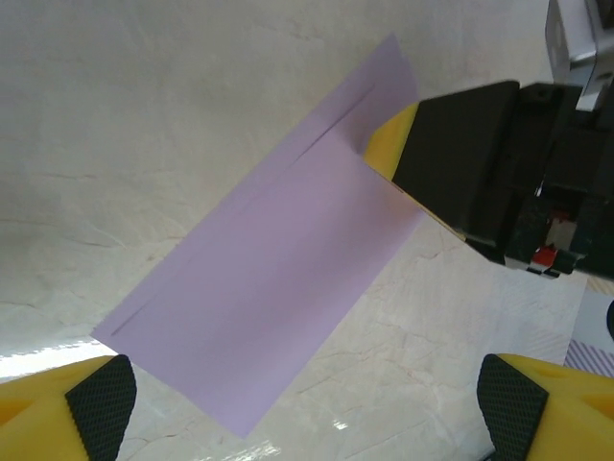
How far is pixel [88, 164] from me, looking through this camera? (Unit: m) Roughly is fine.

0.12 m from the camera.

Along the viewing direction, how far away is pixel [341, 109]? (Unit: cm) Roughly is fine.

Pixel [341, 109] sits about 18 cm away.

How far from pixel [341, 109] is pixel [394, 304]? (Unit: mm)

133 mm

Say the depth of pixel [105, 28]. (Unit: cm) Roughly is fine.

I'd estimate 12 cm.

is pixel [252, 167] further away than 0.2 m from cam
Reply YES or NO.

NO

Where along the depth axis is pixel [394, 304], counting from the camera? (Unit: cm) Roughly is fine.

It's about 25 cm away.

